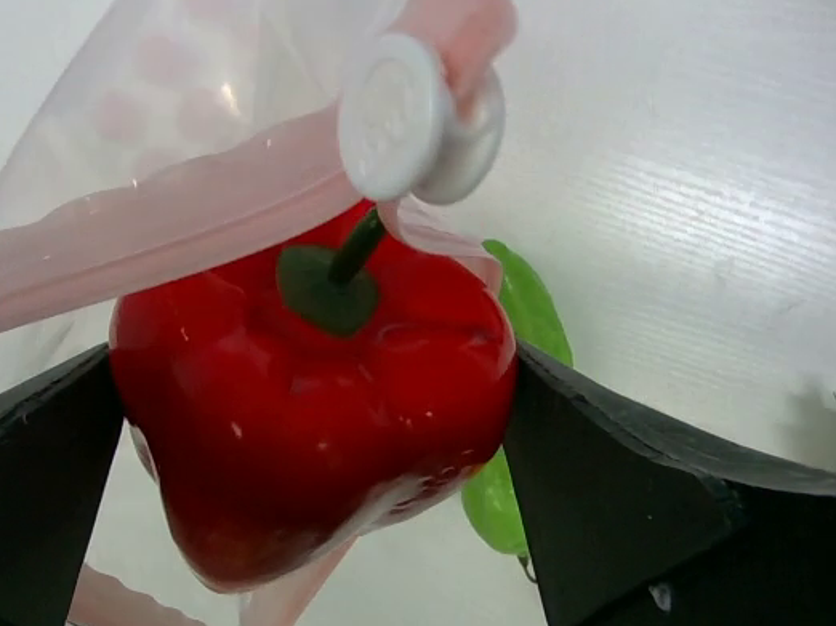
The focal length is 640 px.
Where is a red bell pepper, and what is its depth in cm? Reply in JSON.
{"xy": [313, 420], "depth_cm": 9.7}
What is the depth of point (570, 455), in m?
0.101
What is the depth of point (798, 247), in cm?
24.7
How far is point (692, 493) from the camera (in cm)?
6.8
